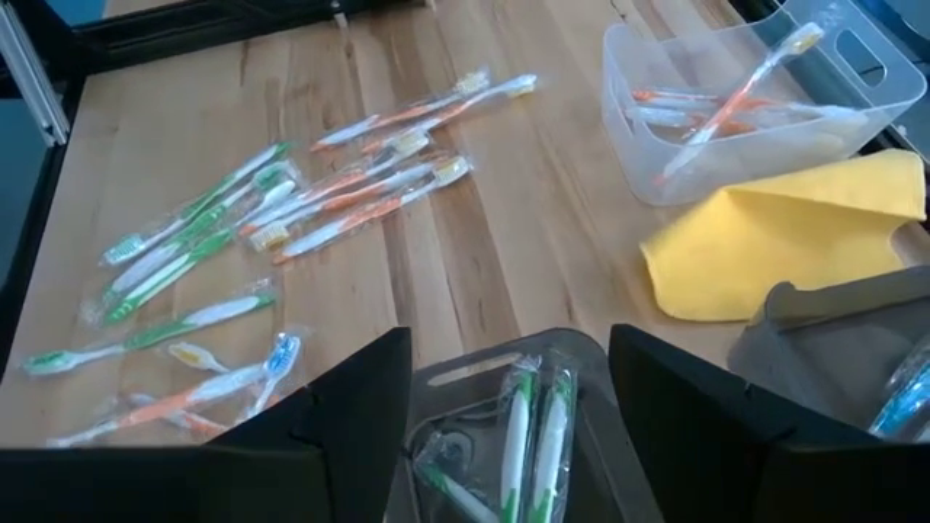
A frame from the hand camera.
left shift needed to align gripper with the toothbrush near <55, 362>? Yep.
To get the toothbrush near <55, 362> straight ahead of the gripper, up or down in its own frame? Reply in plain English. In the gripper's frame, pointing straight at the toothbrush near <55, 362> requires the gripper to move down.
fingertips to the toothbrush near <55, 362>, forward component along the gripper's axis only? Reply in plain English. The forward offset of the toothbrush near <55, 362> from the gripper's fingertips along the approach axis is 0.211 m.
